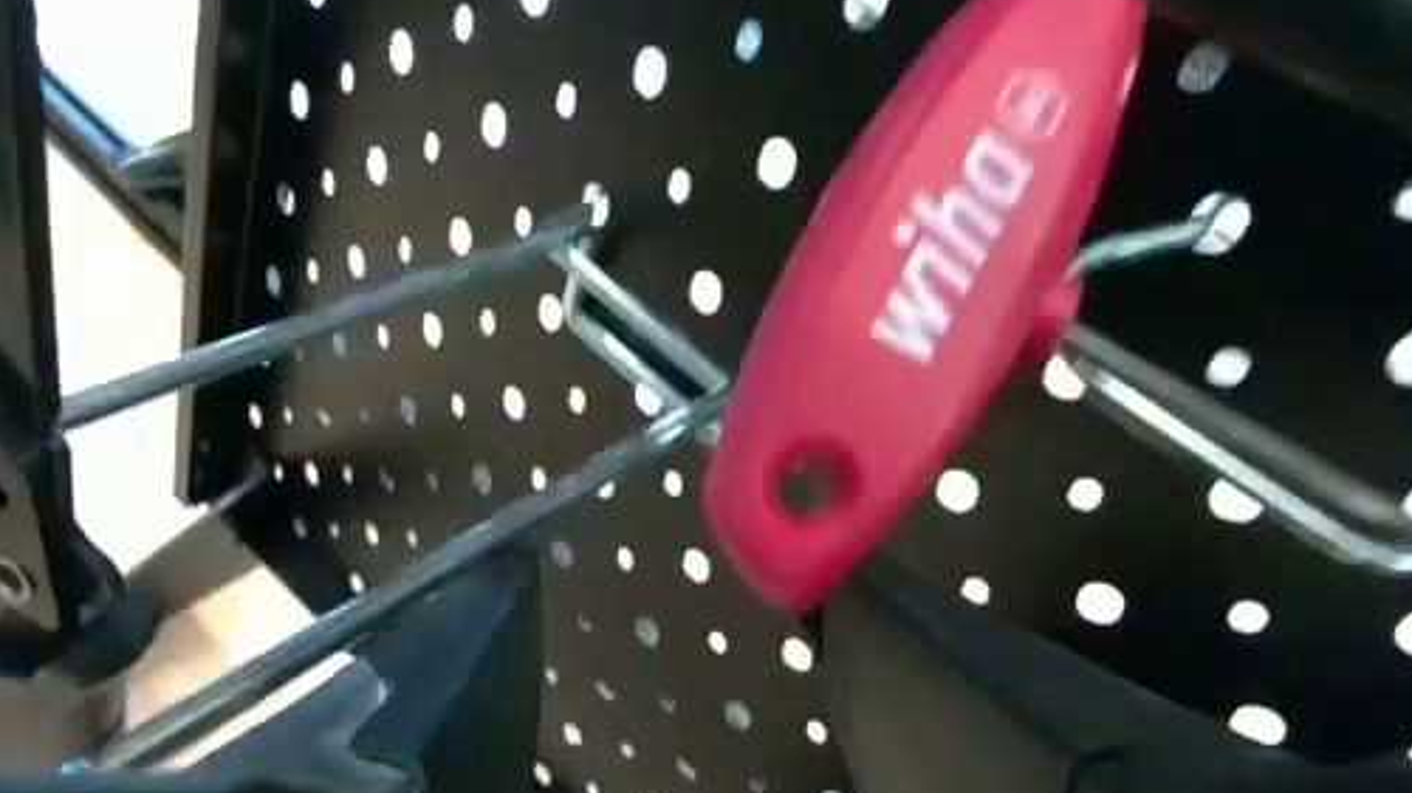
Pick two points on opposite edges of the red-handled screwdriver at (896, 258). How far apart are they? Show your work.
Real span ≈ 2.3 cm
Edges: (816, 205), (1028, 346)
Apparent span = √((1028 - 816)² + (346 - 205)²) = 255 px
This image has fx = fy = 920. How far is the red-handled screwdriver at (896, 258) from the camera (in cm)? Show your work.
Distance = focal length · real span / apparent span = 920 · 2.3 / 255 = 8.3 cm
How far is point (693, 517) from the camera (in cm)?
17.8
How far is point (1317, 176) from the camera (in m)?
0.096
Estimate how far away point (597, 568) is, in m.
0.201
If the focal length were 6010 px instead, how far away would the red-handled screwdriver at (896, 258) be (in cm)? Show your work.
Distance = focal length · real span / apparent span = 6010 · 2.3 / 255 = 54.2 cm
